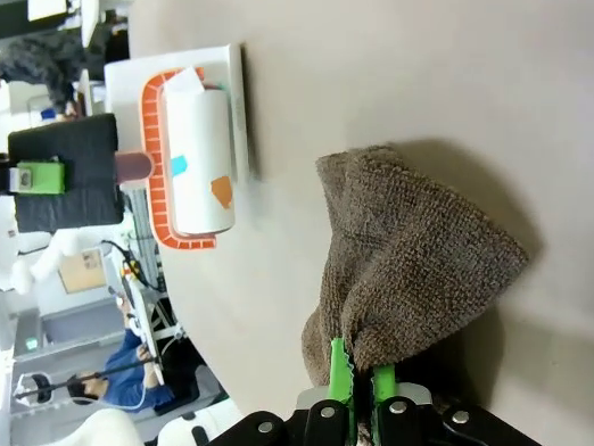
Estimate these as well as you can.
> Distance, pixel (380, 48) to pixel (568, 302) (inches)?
5.1
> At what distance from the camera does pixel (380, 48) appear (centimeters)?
17.3
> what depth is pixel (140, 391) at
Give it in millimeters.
2134
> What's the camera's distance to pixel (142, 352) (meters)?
2.259
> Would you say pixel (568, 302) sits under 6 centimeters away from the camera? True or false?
false
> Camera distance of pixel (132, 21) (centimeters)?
59.2
